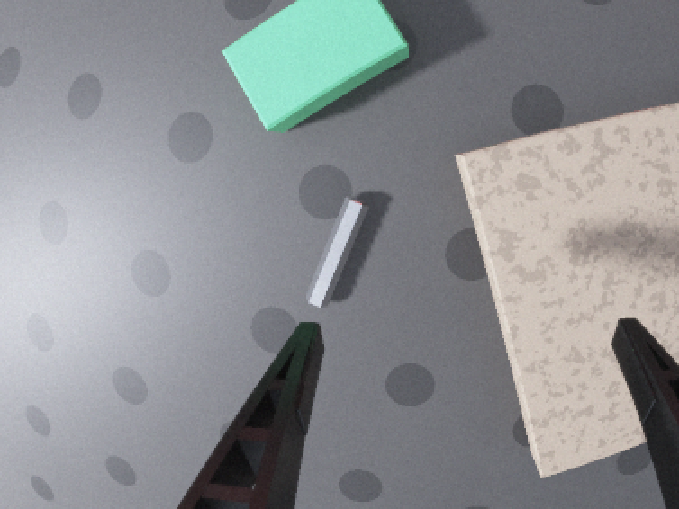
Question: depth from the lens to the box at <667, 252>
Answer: About 12.5 cm.

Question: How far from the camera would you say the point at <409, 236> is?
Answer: About 15.7 cm.

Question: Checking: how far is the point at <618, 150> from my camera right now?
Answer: About 12.1 cm.

